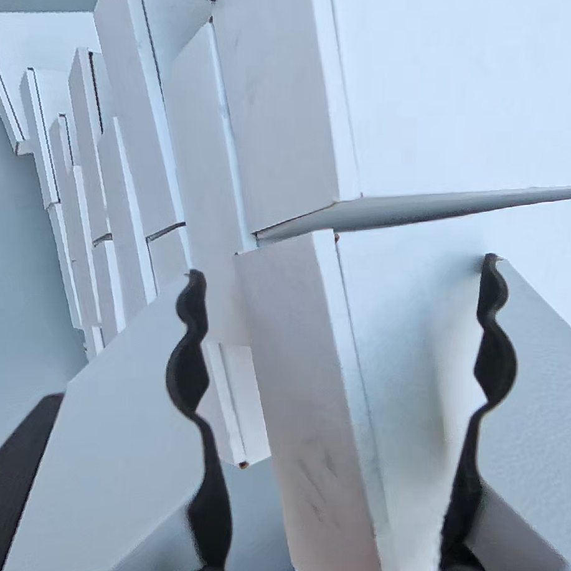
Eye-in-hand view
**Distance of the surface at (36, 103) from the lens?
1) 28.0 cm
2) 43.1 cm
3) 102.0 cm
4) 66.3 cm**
2)

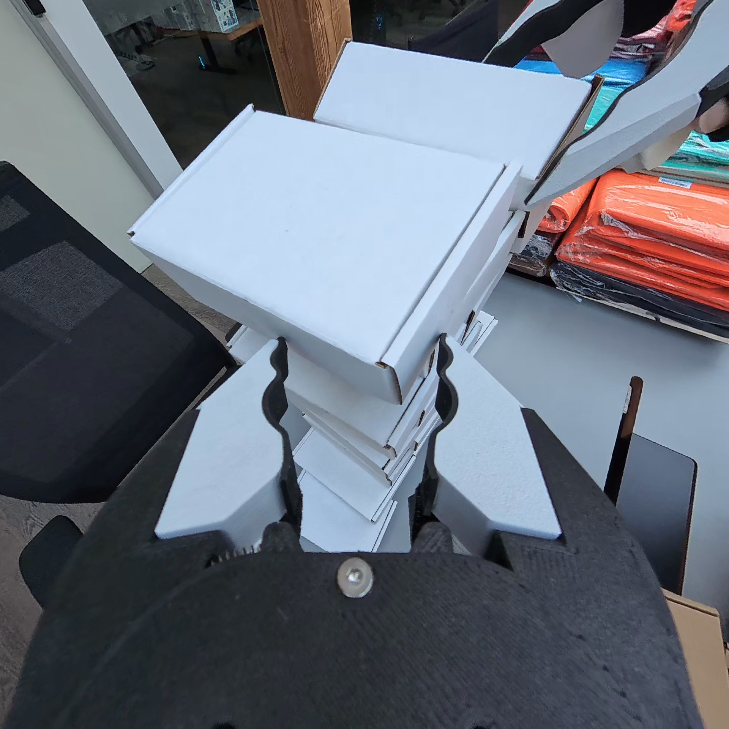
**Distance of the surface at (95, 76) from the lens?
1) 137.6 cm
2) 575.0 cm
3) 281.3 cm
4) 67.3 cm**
1)

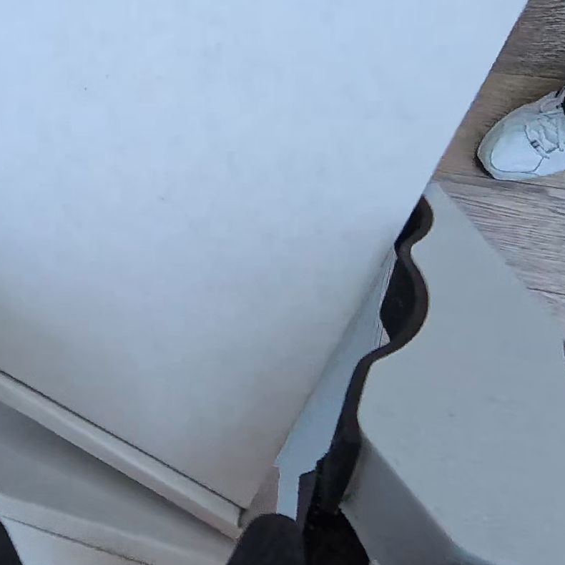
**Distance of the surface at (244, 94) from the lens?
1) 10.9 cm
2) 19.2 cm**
1)

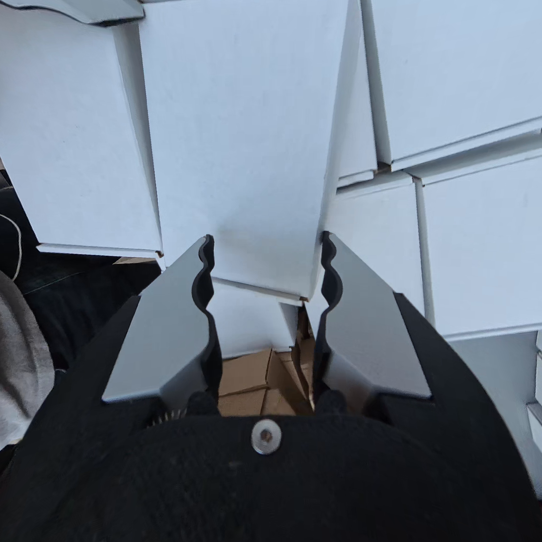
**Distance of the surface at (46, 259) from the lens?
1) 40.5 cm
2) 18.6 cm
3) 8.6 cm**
1)

